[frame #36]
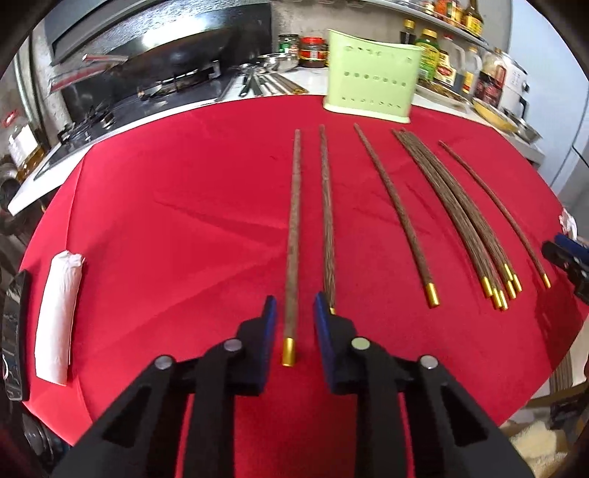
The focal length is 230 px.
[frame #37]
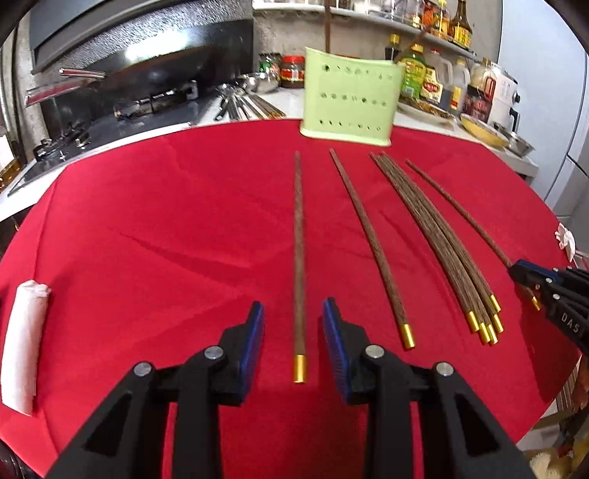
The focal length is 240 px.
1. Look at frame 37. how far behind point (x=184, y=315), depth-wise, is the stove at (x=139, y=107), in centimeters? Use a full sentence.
Seen from the camera, the stove at (x=139, y=107) lies further off than point (x=184, y=315) by about 30.6 cm.
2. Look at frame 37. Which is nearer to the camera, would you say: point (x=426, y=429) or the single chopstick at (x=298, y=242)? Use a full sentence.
Comparing point (x=426, y=429) and the single chopstick at (x=298, y=242), the smaller distance from the camera belongs to point (x=426, y=429).
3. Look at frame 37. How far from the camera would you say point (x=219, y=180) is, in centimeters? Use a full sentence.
The image puts point (x=219, y=180) at a depth of 23.9 cm.
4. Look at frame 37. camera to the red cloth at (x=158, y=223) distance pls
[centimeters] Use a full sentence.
The distance from the camera to the red cloth at (x=158, y=223) is 19.2 cm.
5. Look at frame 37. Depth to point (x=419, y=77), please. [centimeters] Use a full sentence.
The image puts point (x=419, y=77) at a depth of 62.7 cm.
